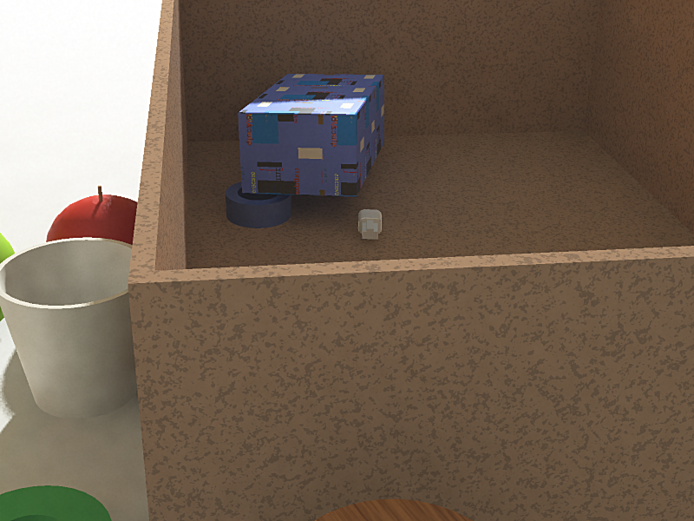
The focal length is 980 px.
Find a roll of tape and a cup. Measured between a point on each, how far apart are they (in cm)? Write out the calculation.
Roll of tape: at (256, 210), depth ≈ 73.8 cm
Cup: at (72, 339), depth ≈ 49.7 cm
Offset across the image ≈ 10.5 cm
Depth offset = 73.8 − 49.7 = 24.1 cm
Distance = √(offset across the image² + depth offset²) = √(10.5² + 24.1²) = 26.3 cm
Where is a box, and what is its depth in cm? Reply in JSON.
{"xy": [312, 135], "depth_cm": 71.9}
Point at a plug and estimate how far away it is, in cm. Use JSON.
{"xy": [369, 223], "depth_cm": 72.6}
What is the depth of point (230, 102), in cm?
89.8
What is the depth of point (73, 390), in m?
0.52
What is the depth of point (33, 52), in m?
1.19
